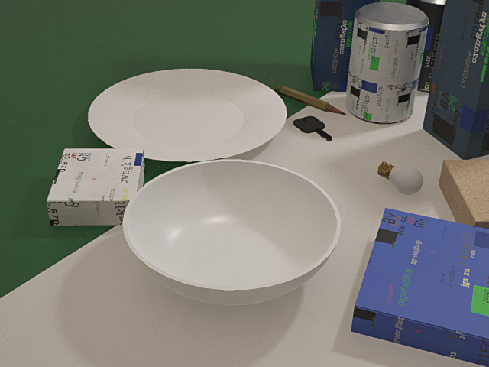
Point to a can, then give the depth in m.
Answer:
[385,62], 0.691 m

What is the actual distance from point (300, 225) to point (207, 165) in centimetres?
9.3

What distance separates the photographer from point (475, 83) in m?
0.636

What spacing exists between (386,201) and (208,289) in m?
0.229

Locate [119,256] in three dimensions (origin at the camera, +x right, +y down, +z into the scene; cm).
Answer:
(-9.9, 5.8, 54.5)

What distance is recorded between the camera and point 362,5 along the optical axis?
29.13 inches

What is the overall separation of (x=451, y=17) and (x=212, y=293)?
36.9cm

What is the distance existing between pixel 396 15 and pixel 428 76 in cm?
11.6

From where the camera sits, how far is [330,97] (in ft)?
2.574

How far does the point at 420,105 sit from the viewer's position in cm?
77.1

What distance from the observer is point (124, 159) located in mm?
616

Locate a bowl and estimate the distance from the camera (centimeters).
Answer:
[231,230], 56.8 centimeters

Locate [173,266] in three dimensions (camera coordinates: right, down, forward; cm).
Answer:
(-5.4, 6.3, 52.7)

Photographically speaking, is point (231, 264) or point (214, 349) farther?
point (231, 264)

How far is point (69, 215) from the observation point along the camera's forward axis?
0.570m

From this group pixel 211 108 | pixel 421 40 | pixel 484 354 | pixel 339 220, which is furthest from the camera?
pixel 211 108

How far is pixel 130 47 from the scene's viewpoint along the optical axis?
2.939 ft

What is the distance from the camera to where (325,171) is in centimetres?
65.4

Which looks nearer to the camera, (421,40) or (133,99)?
(421,40)
